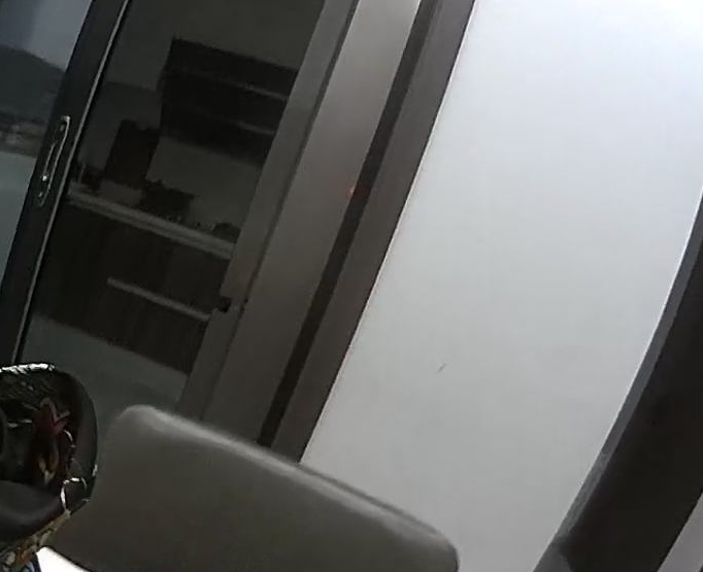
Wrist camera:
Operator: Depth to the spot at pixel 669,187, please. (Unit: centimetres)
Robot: 123.4 centimetres, roughly.
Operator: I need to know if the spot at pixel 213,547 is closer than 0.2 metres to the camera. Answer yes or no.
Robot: no
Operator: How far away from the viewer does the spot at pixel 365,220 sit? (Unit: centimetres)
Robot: I'd estimate 124.8 centimetres.
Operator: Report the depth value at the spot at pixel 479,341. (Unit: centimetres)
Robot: Around 125.8 centimetres.
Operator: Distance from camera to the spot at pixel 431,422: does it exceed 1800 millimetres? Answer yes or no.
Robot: no
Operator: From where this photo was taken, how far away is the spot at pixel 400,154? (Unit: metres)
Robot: Close to 1.239 metres.
